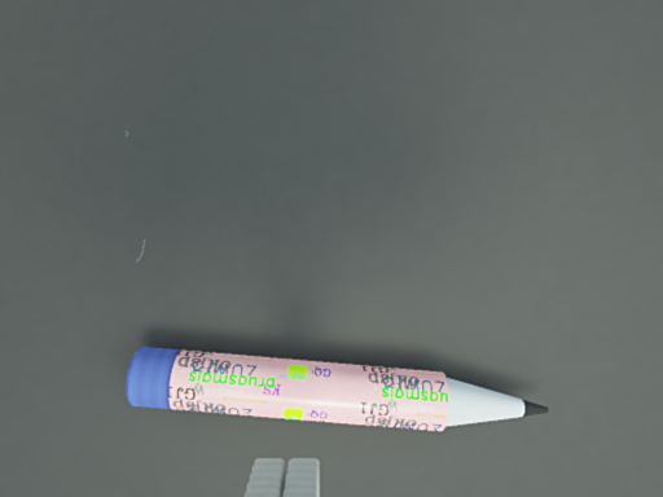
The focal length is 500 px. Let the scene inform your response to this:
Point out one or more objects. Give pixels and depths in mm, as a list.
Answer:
- marker [312,391]: 144 mm

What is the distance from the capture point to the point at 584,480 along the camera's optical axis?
16.8 cm

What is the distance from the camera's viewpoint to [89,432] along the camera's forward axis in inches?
6.39

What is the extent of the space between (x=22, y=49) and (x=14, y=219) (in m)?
0.050

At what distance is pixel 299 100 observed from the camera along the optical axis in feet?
0.494

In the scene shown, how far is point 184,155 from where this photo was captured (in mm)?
152

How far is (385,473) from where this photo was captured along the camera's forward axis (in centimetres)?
16.6

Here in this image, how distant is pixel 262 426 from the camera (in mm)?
163

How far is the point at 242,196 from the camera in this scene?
15.4 centimetres

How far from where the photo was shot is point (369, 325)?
0.524 feet

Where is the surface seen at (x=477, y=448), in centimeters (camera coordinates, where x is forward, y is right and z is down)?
(16.6, 4.8, 6.6)

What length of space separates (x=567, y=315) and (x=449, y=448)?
0.191 feet

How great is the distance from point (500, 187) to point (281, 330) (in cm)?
8.2

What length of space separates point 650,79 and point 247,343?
0.148m

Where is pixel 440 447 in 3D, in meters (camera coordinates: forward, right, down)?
(0.165, 0.036, 0.066)
